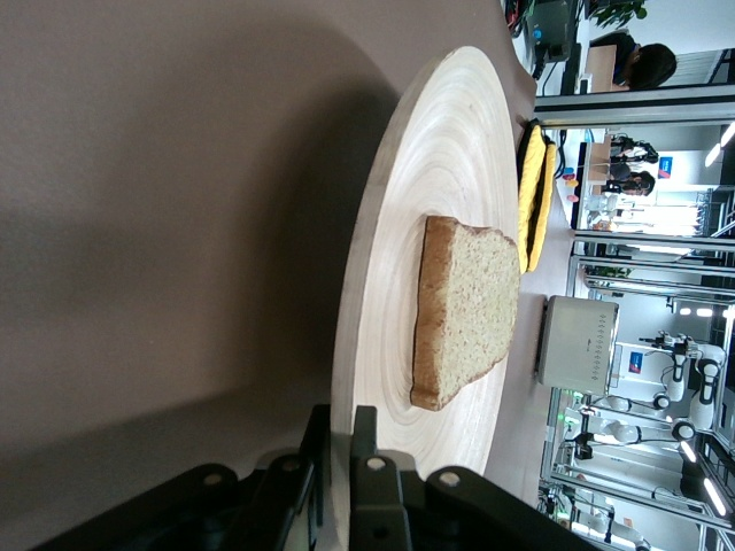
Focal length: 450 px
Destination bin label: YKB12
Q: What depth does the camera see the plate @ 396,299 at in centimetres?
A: 20.8 cm
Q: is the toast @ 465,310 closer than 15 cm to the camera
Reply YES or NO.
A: NO
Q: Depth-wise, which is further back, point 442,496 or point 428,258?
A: point 428,258
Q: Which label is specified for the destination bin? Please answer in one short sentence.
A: The destination bin label is YKB12.
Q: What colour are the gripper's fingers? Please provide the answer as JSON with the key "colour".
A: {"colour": "black"}
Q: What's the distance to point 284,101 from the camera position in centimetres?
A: 19.8 cm
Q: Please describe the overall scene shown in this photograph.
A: The view is turned on its side and shows a slice of bread resting on a round, pale wooden board, with the black fingers of a gripper at the board's edge. A yellow and black item and a light-coloured box-shaped object lie beyond the board on the same surface. In the background there are metal frames, white robot arms and people in a brightly lit indoor workspace.
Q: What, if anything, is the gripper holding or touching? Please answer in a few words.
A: The edge of a round board.
